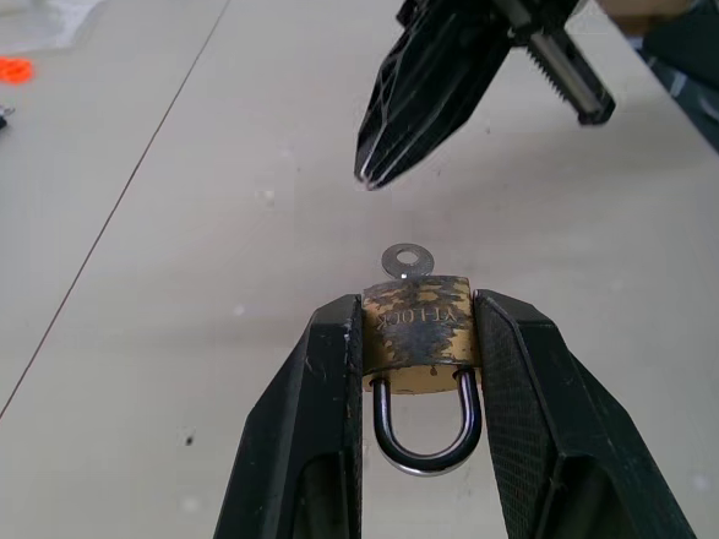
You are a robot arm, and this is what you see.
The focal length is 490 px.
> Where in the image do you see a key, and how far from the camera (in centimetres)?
(407,261), 11.9 cm
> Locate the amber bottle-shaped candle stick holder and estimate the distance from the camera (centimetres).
no amber bottle-shaped candle stick holder visible
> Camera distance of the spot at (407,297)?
roughly 9.7 cm
